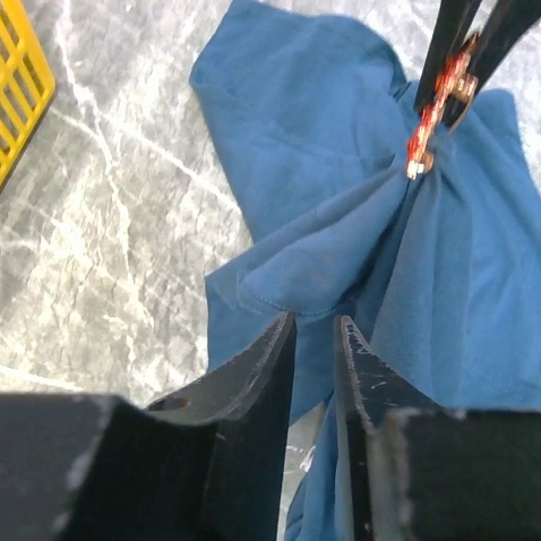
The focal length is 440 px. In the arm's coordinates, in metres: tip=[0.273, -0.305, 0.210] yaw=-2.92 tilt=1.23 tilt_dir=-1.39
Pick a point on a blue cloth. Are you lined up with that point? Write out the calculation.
Blue cloth: at (337, 94)
Spot straight below the gripper: (295, 382)
Error right in the picture: about 0.027 m
Error up in the picture: about 0.255 m
Picture right, in the arm's axes = (cos(yaw), sin(yaw)) = (cos(-2.92), sin(-2.92)) = (-0.976, -0.220)
Picture up, in the arm's axes = (-sin(yaw), cos(yaw)) = (0.220, -0.976)
Move = error right * picture right + error up * picture up = 0.027 * (-0.976, -0.220) + 0.255 * (0.220, -0.976) = (0.030, -0.255) m
New position = tip + move = (0.273, -0.305) + (0.030, -0.255) = (0.303, -0.560) m
Distance to move = sqrt(0.030^2 + (-0.255)^2) = 0.257 m
Lined up (within 0.02 m)? 0.257 >= 0.02, so no
